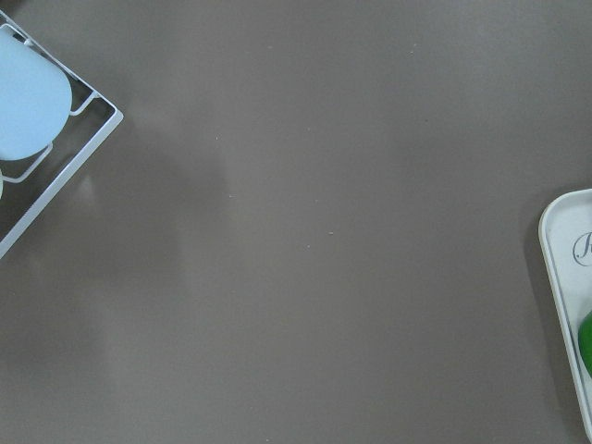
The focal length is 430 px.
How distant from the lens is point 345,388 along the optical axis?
1.125ft

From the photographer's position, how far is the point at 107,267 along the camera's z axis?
0.352 metres

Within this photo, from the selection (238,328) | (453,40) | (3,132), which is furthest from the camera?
(453,40)

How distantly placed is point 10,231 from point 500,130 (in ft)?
1.369

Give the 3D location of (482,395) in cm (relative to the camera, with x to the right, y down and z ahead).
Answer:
(14.9, 13.7, 34.4)

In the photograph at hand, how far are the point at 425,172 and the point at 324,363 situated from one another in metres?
0.180

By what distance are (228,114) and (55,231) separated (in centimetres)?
17.3

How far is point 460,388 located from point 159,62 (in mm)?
371

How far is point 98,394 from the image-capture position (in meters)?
0.339

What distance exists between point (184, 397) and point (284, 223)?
0.159m

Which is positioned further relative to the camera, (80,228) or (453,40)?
(453,40)

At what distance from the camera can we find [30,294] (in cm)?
34.8

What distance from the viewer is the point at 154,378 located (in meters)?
0.341

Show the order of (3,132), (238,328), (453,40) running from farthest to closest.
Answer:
(453,40), (238,328), (3,132)

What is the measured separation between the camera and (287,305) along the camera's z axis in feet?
1.148

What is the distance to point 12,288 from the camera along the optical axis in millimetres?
348

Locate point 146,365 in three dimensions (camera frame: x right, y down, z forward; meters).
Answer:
(-0.119, 0.113, 0.343)

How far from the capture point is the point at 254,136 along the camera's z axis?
367 millimetres

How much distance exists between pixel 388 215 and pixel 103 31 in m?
0.296

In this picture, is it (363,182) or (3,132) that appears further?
(363,182)

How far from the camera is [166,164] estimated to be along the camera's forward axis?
1.190 ft

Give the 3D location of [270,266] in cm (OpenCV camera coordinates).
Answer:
(-2.1, 3.5, 35.4)

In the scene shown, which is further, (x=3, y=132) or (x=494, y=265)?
(x=494, y=265)
